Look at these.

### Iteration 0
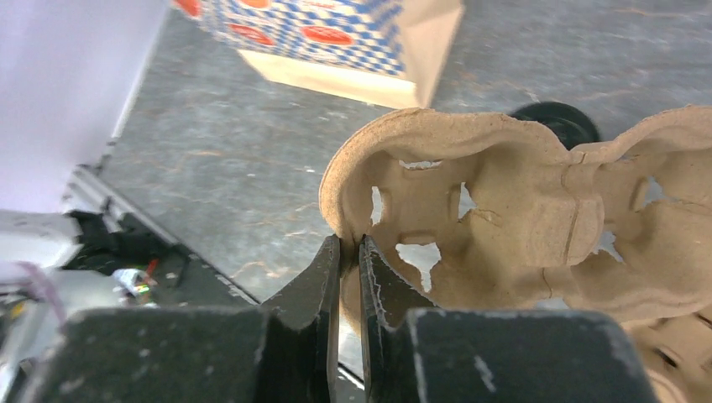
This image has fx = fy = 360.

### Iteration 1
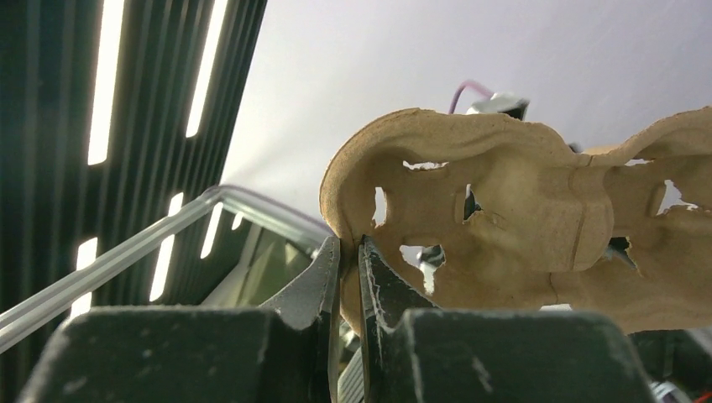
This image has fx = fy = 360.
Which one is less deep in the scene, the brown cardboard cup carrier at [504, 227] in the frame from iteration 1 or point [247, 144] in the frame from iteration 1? brown cardboard cup carrier at [504, 227] in the frame from iteration 1
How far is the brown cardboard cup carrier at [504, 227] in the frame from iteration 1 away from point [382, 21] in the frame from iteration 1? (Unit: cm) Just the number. 67.4
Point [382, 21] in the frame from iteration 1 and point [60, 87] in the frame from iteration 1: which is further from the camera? point [60, 87] in the frame from iteration 1
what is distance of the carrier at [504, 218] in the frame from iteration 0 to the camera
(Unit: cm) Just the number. 16.5
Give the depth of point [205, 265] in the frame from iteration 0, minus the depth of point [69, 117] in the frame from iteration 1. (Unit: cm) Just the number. -114.8
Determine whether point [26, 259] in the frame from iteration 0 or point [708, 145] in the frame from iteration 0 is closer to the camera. point [708, 145] in the frame from iteration 0
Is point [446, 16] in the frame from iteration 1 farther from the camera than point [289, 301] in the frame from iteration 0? Yes
